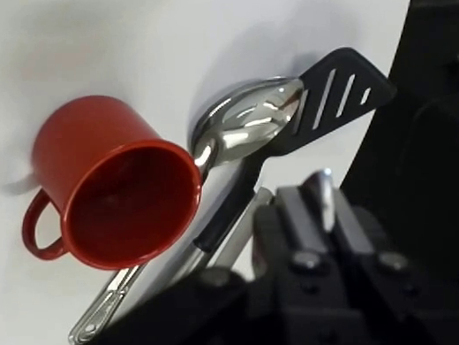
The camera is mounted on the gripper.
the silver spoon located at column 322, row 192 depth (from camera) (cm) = 16
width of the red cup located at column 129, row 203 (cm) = 10
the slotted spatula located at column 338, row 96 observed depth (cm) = 45
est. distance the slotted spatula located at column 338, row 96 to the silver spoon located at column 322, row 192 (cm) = 30
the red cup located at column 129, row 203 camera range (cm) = 41
